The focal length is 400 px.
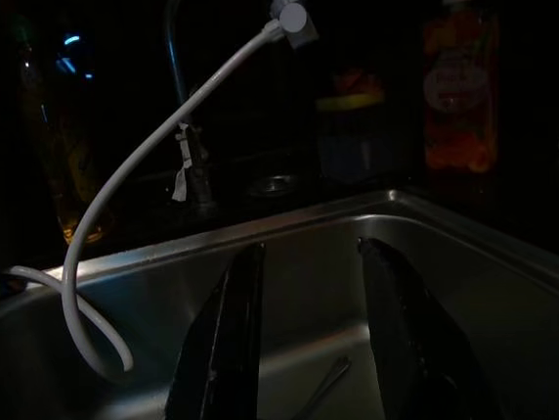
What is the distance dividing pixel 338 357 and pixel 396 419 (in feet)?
1.569

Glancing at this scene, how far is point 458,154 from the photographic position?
0.531 m

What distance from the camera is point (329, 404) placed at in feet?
1.565

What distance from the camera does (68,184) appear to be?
0.485 m

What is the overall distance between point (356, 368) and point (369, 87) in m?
0.377

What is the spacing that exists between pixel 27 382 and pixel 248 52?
432 mm

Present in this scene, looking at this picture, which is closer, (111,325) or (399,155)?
(111,325)

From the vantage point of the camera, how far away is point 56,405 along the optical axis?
1.500ft

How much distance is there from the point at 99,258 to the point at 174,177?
0.156 m

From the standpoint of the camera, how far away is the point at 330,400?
1.579ft

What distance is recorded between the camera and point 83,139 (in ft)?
1.621

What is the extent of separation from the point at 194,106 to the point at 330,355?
0.360m

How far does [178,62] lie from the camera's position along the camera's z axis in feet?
1.616

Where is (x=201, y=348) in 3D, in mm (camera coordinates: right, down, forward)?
(-14, 24, 70)

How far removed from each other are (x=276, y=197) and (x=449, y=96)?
0.272 metres

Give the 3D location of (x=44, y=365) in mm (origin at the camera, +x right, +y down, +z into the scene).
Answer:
(-262, 173, 445)

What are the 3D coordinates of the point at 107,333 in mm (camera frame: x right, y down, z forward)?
(-187, 134, 434)

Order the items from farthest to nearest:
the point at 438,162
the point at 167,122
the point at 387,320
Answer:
the point at 438,162
the point at 167,122
the point at 387,320

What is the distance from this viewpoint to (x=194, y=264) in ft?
1.635

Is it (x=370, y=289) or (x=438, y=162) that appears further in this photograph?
(x=438, y=162)

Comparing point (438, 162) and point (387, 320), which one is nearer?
point (387, 320)

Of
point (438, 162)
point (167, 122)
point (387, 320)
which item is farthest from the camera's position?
point (438, 162)

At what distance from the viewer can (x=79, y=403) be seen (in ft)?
1.560
